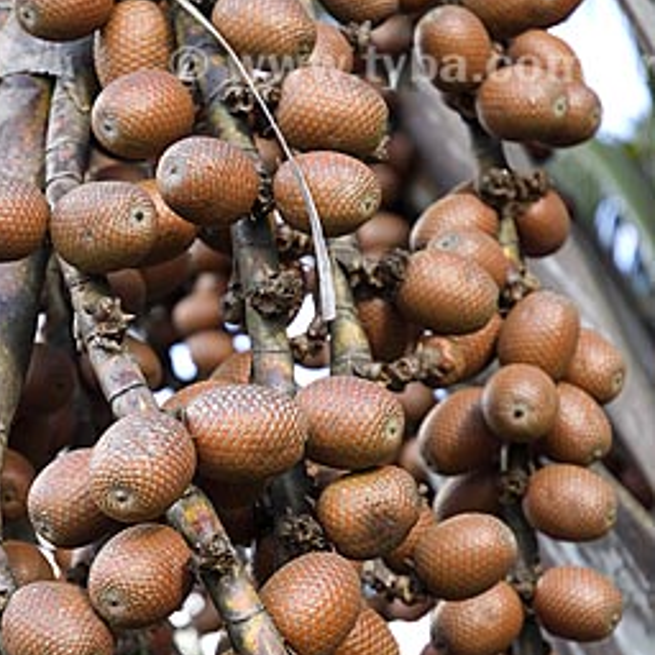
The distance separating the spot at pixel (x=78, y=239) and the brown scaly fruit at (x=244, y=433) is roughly 14 centimeters.
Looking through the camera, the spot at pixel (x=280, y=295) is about 137 centimeters away.
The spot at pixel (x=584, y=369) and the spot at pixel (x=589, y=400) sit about 2 centimeters from each other.
